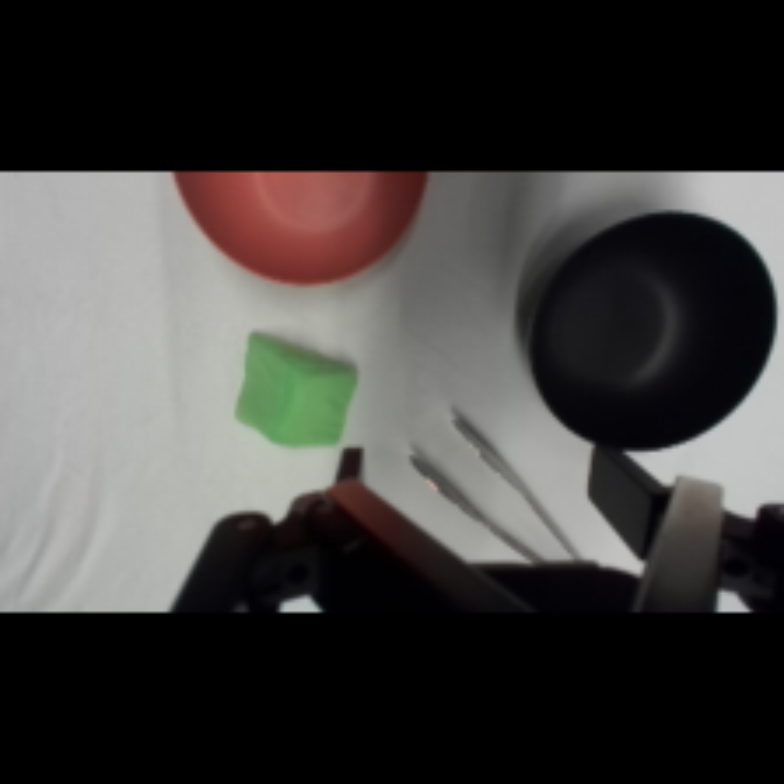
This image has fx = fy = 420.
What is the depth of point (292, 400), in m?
0.339
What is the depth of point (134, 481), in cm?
41.4
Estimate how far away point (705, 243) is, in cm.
31.0
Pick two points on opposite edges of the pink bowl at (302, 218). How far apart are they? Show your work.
Actual size ≈ 14.6 cm
Opposite edges: (201, 227), (407, 227)
Size in pixels = 407 - 201 = 206 px
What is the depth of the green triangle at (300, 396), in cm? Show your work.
Actual size ≈ 9.4 cm
Opposite edges: (243, 379), (347, 411)
Size in pixels = √((347 - 243)² + (411 - 379)²) = 109 px
Distance from the camera = focal length · actual size / size in pixels = 420 · 9.4 / 109 = 36.2 cm
